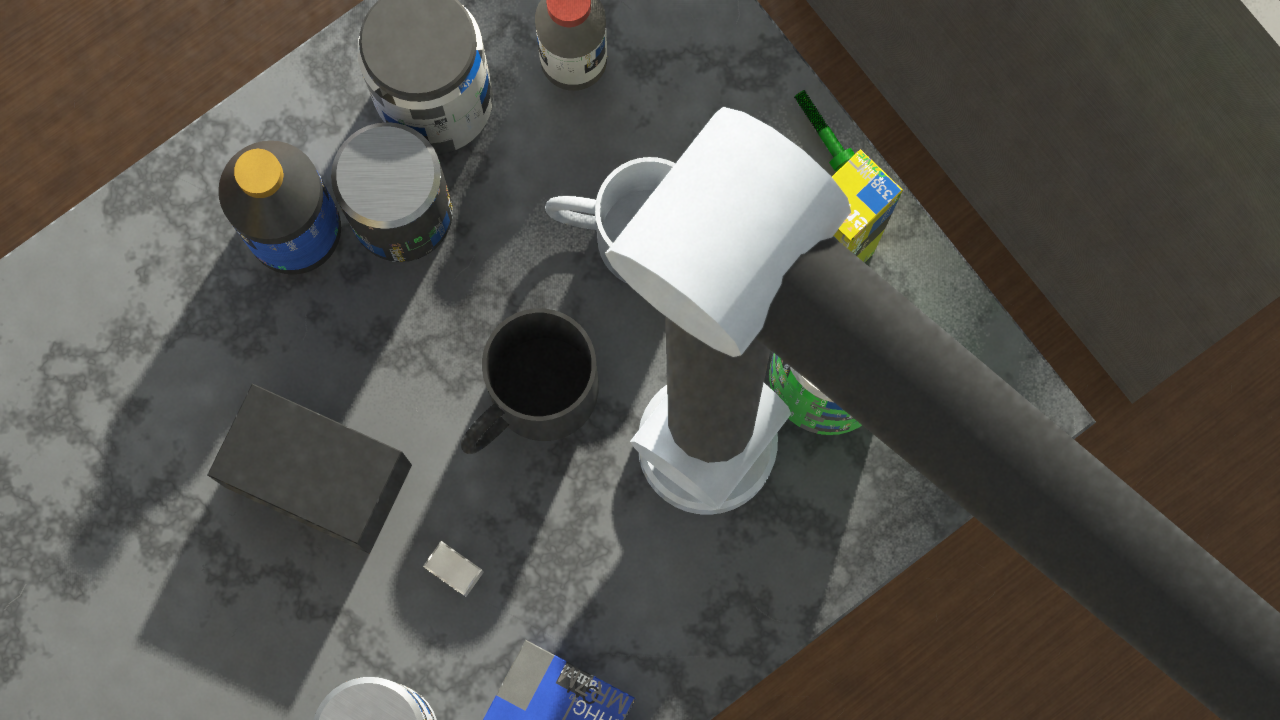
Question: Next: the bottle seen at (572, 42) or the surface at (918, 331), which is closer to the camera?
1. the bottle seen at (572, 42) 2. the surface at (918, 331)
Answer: 2

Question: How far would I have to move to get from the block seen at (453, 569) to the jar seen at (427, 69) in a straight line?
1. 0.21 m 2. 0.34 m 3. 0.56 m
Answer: 2

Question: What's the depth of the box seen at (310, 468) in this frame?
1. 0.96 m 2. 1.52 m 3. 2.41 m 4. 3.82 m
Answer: 2

